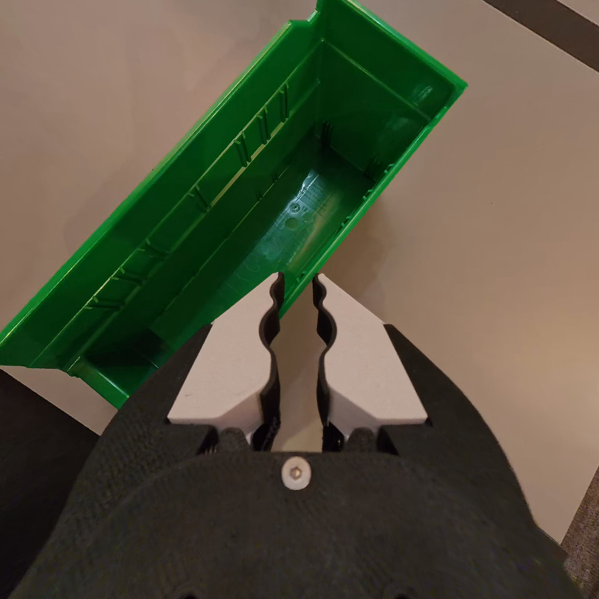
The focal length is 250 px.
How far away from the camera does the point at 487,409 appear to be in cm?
22.9

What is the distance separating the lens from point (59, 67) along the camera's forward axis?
0.810 feet

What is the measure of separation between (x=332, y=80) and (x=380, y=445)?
0.757 feet

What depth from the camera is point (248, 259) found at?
0.230 meters

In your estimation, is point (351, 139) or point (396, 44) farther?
point (351, 139)

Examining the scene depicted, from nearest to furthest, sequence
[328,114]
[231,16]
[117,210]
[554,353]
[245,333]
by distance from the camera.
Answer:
[245,333]
[117,210]
[328,114]
[554,353]
[231,16]

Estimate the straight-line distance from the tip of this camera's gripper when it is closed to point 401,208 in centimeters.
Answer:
15.4

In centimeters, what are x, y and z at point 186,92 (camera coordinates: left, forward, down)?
(11.2, 24.9, -20.5)

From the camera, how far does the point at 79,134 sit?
0.242 meters

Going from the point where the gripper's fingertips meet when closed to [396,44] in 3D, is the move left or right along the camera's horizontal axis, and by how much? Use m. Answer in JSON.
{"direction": "right", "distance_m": 0.056}

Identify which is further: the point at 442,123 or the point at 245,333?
the point at 442,123

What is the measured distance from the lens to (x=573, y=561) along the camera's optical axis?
859 millimetres

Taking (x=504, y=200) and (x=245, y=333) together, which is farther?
(x=504, y=200)

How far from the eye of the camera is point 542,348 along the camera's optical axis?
235 mm

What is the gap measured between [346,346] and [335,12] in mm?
199

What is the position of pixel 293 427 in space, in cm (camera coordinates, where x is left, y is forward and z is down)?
(0.6, 22.3, 11.4)

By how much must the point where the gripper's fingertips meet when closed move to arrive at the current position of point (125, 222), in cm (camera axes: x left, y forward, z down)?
(9.5, -1.6, -2.7)

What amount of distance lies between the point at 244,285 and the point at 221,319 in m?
0.135

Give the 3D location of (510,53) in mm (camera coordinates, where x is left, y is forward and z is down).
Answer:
(-220, 262, -256)

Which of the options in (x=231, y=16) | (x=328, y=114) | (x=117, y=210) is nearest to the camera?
(x=117, y=210)

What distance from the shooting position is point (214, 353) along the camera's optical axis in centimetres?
8.1

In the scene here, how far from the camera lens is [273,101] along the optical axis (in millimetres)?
164

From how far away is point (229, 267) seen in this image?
228mm

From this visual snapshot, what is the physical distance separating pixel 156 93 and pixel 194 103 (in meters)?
0.038

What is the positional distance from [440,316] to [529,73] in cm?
27.3

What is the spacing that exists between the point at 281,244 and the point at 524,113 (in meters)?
0.284

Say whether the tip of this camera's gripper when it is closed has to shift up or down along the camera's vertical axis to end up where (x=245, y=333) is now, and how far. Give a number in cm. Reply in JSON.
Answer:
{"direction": "down", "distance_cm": 2.7}
